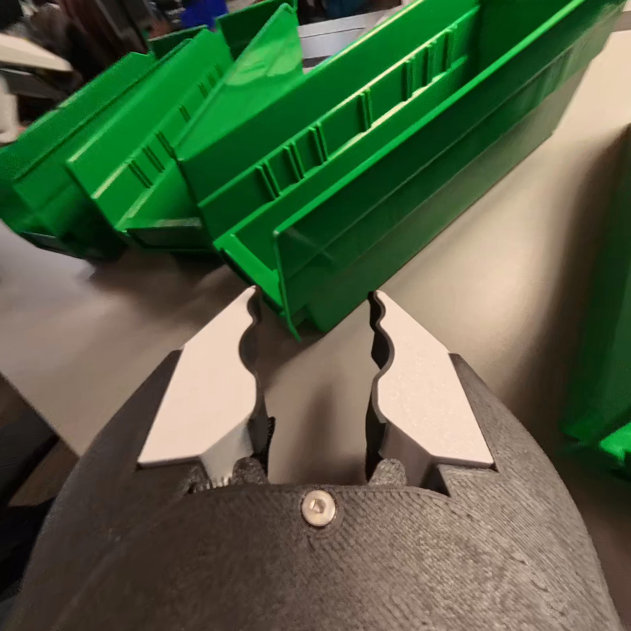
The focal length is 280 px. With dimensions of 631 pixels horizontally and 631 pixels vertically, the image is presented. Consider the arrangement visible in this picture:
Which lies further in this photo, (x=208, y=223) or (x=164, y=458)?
(x=208, y=223)

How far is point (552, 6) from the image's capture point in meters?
0.19

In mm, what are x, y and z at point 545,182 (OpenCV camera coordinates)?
(174, -101, 210)

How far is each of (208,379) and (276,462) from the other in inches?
4.06

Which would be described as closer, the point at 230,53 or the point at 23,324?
the point at 23,324

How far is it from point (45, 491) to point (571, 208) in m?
1.01

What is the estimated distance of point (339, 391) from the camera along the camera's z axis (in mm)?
171

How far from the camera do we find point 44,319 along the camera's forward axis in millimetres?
290

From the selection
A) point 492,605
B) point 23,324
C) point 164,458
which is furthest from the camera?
point 23,324

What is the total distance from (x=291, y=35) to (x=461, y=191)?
27.3 cm

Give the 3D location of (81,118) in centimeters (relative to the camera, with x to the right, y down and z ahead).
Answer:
(-26.5, -22.4, 32.0)

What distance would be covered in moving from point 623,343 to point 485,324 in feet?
0.23

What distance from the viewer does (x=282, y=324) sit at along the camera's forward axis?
0.21 metres

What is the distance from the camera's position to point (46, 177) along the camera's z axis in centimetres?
23.9

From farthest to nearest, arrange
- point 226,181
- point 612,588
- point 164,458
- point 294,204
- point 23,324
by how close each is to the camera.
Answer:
point 23,324 → point 294,204 → point 226,181 → point 612,588 → point 164,458

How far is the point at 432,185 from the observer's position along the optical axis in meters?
0.15

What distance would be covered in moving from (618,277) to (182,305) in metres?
0.28

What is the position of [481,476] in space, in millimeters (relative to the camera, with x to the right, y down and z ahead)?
(36, 35, 60)

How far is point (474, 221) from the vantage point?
20.9cm

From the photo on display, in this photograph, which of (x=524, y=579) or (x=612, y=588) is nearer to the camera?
(x=524, y=579)

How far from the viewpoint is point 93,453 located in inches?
2.45

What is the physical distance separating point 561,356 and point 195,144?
0.828ft

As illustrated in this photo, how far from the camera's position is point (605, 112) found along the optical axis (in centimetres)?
23.0
